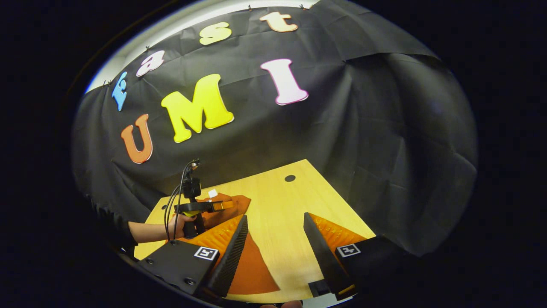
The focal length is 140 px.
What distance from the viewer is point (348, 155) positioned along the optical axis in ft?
2.685

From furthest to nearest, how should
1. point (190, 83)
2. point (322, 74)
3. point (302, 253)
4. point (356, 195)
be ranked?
point (356, 195) > point (322, 74) > point (190, 83) > point (302, 253)

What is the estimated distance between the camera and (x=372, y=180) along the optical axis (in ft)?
2.262

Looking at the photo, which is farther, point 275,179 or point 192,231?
point 275,179

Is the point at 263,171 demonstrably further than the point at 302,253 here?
Yes

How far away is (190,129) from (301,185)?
2.115ft

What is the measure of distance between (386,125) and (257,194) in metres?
0.794

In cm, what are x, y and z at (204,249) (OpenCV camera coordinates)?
(-4.9, 7.3, 6.6)

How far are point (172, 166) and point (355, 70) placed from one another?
1306 mm

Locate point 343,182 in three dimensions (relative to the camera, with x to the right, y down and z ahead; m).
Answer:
(0.503, 0.205, 0.896)

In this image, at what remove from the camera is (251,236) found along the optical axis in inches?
14.92

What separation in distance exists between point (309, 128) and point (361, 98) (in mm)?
413

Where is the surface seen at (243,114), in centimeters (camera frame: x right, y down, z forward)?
(-15.3, -24.1, 64.1)

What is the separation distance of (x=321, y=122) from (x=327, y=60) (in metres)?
0.467

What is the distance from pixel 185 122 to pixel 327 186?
0.783 meters

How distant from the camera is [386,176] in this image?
1.938 ft

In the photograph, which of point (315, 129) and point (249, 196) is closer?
point (249, 196)

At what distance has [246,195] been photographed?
0.617 m

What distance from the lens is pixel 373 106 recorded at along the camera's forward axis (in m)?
0.580

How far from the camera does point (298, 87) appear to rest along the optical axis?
0.635m

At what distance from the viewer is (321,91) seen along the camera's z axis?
65.9 cm

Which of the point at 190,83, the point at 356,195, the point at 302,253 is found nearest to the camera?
the point at 302,253

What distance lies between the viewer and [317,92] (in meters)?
0.658
